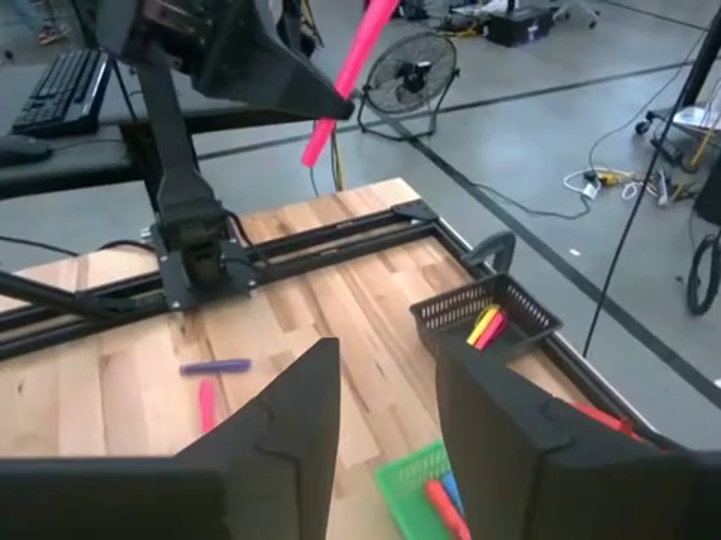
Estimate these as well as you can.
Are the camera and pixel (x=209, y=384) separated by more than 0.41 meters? Yes
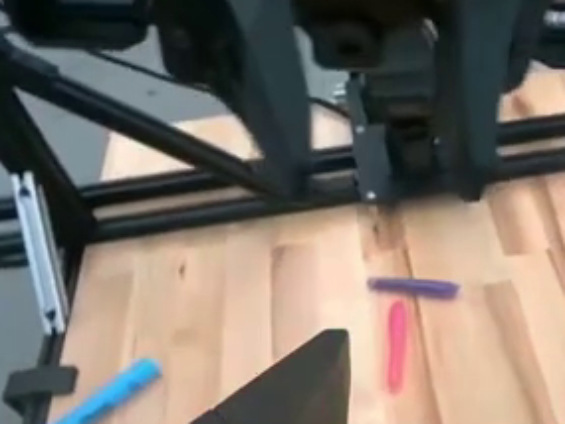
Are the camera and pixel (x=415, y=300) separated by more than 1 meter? No
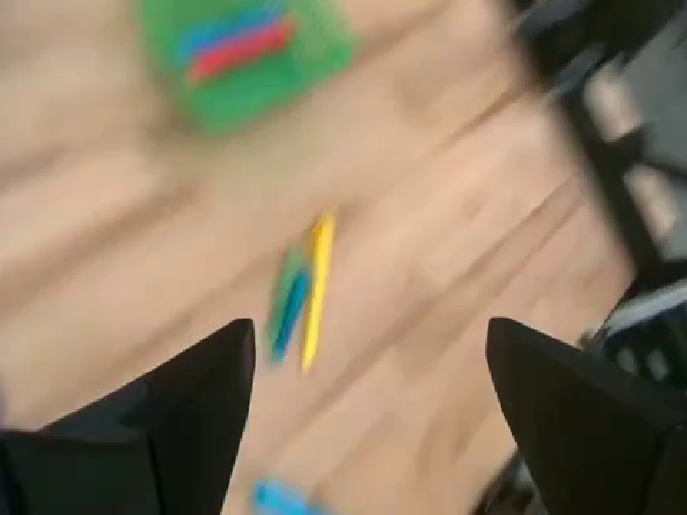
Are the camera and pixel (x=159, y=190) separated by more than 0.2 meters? Yes
